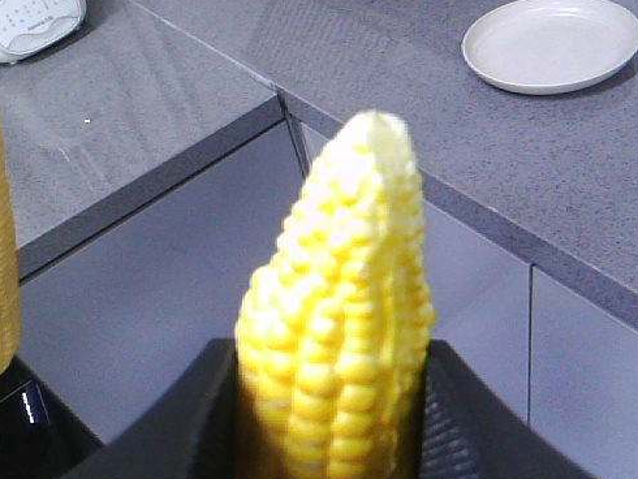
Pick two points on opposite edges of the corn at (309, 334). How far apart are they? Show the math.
Real span ≈ 3.3 cm
Edges: (236, 332), (429, 339)
Span in pixels = sqrt((429 - 236)^2 + (339 - 332)^2) = 193 px
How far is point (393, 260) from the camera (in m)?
0.099
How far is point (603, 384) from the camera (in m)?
0.646
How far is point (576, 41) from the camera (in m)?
0.787
